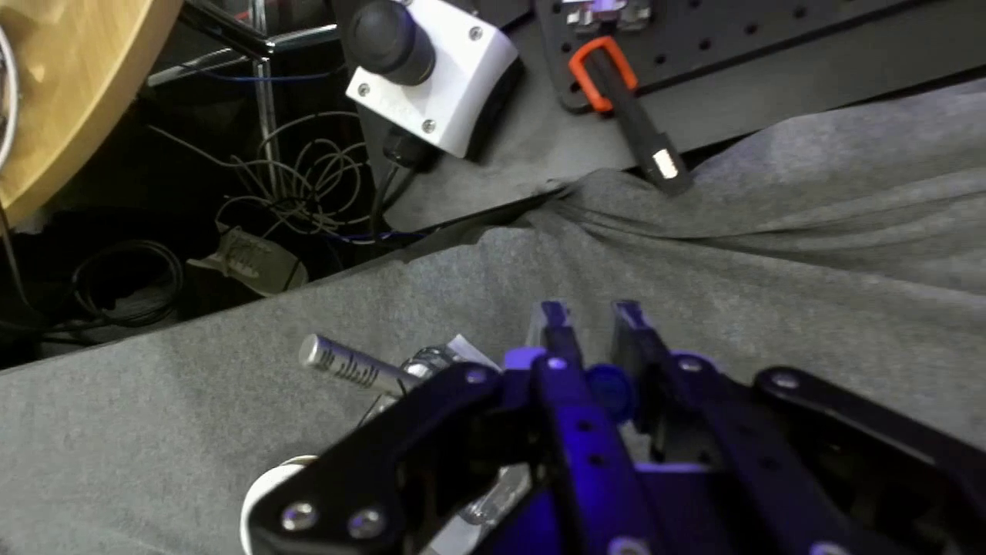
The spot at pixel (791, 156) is 0.03 m above the table.
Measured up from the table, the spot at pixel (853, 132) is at 0.03 m.
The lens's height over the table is 0.37 m.
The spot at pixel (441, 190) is 0.00 m above the table.
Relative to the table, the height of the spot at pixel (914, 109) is 0.03 m.
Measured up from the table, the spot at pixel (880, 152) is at 0.03 m.
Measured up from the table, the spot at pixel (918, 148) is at 0.03 m.
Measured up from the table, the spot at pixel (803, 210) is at 0.02 m.
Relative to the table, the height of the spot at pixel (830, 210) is 0.02 m.
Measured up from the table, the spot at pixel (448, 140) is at 0.05 m.
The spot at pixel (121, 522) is 0.00 m above the table.
